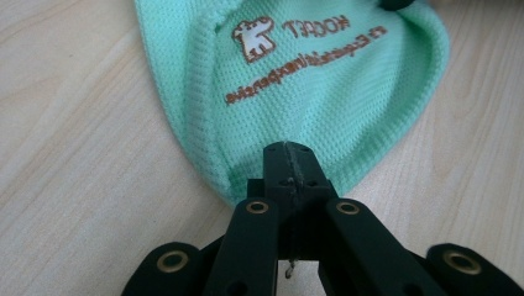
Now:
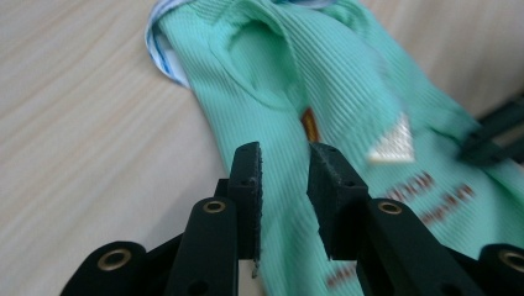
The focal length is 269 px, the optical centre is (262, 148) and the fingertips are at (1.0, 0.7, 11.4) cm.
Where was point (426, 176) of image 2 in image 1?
[343, 19]
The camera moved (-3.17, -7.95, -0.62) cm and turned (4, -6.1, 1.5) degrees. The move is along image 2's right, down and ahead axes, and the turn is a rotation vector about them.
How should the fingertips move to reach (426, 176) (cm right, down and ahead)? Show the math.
Same point in image 1: (343, 19)
Lens distortion: small
With the camera's turn undone = (343, 19) rotated by (-4, 6.1, -1.5) degrees = (369, 35)
Parallax in y = 35 − 176 = -141 px
Pixels from centre = 35 − 148 = -113 px
Depth = (focal length × move down − pixels from centre × move ahead) ÷ parallax = (269 × (-7.95) − (-113) × (-0.62)) ÷ (-141) = (-2138.55 − 70.06) ÷ (-141) = -2208.61 ÷ (-141) = 15.7 cm
Right of the camera = (x − centre x) × depth ÷ focal length = (426 − 262) × 15.7 ÷ 269 = 9.6 cm
Down from the camera = (y − centre y) × depth ÷ focal length = (176 − 148) × 15.7 ÷ 269 = 1.6 cm
From the fingertips = (right, down, depth) − fingertips = (9.6, 1.6, 15.7) − (1.0, 0.7, 11.4) = (8.6, 0.9, 4.3) cm
If I closed now, would that point be between the fingertips? no
